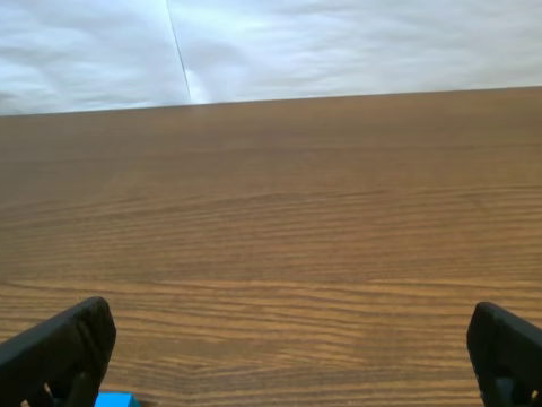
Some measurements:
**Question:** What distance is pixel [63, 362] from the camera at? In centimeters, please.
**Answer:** 7.9 cm

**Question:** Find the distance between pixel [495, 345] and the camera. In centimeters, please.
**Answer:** 8.4 cm

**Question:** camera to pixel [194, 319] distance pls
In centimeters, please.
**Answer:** 28.3 cm

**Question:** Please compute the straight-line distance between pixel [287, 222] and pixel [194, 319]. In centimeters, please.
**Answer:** 12.8 cm

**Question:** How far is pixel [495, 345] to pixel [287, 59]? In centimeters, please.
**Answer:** 55.4 cm

